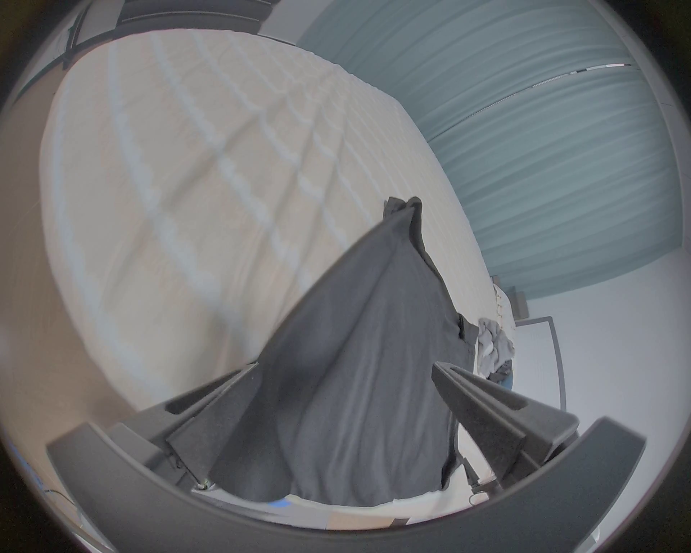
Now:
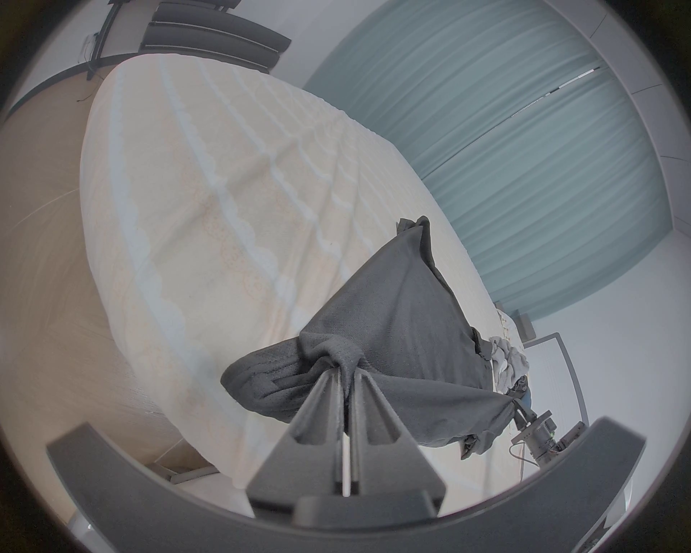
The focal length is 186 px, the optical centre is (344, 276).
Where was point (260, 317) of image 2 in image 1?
[207, 347]
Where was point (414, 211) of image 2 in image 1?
[410, 182]
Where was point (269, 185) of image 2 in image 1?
[214, 185]
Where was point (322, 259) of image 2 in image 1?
[275, 271]
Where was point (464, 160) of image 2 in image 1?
[475, 125]
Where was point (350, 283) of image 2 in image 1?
[308, 295]
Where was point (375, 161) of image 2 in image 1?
[369, 123]
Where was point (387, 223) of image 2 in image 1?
[371, 204]
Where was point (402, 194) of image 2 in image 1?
[398, 163]
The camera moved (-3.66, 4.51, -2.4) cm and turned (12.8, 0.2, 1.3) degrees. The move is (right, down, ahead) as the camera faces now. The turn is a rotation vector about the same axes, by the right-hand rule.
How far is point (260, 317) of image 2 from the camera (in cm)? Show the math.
Same point in image 1: (207, 347)
Lens distortion: too large to triangulate
Depth by eye ≈ 11.4 cm
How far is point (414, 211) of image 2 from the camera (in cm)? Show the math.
Same point in image 1: (410, 182)
Lens distortion: too large to triangulate
Depth by eye ≈ 50.7 cm
